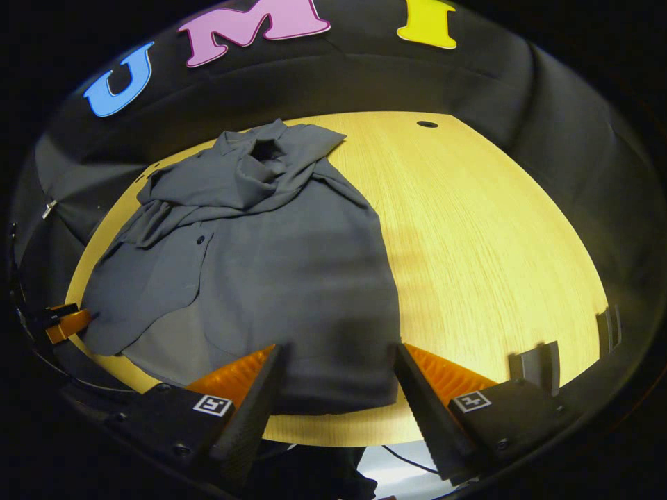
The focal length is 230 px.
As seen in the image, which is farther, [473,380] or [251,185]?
[251,185]

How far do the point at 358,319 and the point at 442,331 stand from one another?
7.7 centimetres

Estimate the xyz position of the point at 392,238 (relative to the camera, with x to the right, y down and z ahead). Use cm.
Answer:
(6.5, -1.5, 24.2)

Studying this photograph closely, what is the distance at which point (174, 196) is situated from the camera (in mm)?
310

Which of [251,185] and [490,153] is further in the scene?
[490,153]

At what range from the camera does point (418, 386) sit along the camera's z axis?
3.34 inches

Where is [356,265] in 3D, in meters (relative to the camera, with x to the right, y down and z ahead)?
(0.022, 0.017, 0.219)

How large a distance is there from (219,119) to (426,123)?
60.0 centimetres

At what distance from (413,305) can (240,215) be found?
0.868 feet

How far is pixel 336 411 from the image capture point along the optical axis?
0.434 ft

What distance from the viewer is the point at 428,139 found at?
15.78 inches

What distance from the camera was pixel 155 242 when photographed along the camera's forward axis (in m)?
0.301

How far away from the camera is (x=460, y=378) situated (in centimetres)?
8.3

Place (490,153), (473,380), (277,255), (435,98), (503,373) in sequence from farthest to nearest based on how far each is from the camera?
(435,98) > (490,153) > (277,255) > (503,373) > (473,380)

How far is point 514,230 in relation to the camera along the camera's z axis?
8.88 inches

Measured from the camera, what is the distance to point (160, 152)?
56.0 cm

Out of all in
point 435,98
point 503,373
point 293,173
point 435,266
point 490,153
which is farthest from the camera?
point 435,98

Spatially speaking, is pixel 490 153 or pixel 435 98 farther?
pixel 435 98

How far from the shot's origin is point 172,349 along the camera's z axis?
173 mm

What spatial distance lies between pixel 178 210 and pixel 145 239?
8.8 centimetres

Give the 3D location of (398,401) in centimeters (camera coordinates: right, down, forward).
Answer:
(5.1, 13.4, 13.2)

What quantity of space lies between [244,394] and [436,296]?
0.181 m

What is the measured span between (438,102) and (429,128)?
0.190 meters
